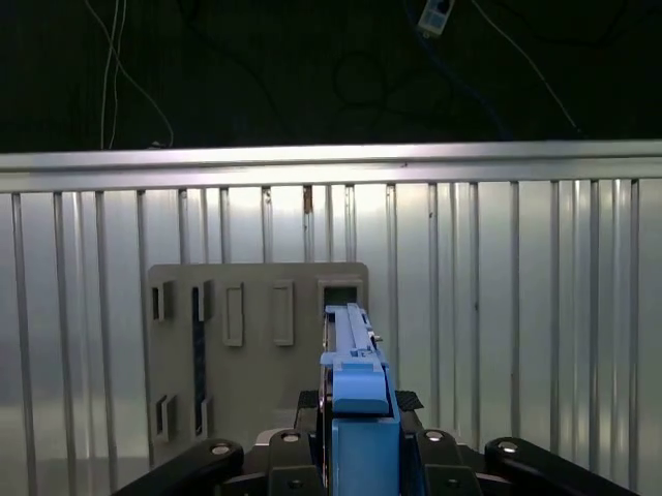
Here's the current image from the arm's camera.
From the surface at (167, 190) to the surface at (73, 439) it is 264 mm.
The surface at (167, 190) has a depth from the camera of 391 mm.
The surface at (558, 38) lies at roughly 1192 mm from the camera.
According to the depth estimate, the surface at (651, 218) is 396 mm from the camera.
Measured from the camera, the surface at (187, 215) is 395 mm away.
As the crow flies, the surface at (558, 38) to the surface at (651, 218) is 1057 mm.
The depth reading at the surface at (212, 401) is 391 mm.
